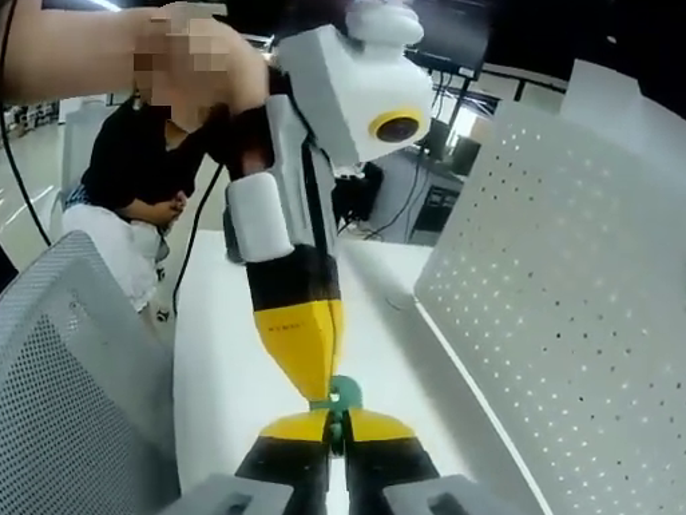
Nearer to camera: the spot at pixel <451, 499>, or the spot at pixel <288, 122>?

the spot at pixel <451, 499>

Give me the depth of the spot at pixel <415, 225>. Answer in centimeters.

approx. 222.0 cm

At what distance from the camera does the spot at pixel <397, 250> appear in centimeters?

approx. 65.1 cm

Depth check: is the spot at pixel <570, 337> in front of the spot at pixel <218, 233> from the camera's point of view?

yes

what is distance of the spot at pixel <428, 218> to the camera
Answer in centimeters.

approx. 219.5 cm

